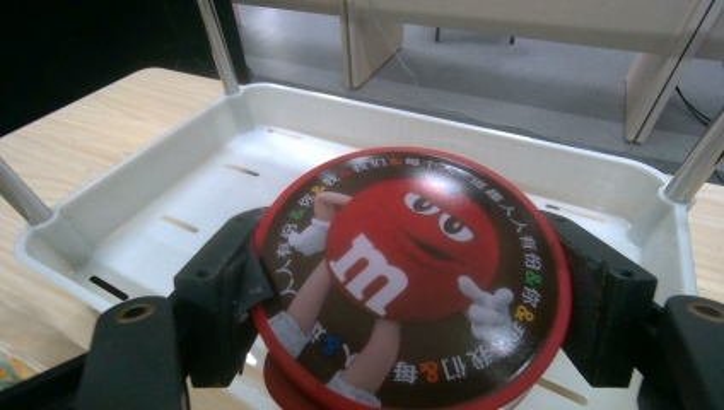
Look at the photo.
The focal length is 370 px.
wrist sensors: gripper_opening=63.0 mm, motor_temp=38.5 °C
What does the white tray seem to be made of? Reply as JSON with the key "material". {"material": "plastic"}
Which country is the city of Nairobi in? Nairobi is in Kenya.
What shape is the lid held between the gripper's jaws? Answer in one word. Round
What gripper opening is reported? The reported gripper opening is 63.0 mm.
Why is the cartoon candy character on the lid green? The cartoon candy character on the lid is actually red, not green.
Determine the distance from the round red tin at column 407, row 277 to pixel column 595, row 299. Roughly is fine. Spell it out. four centimetres
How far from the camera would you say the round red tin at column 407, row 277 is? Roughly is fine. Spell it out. eight centimetres
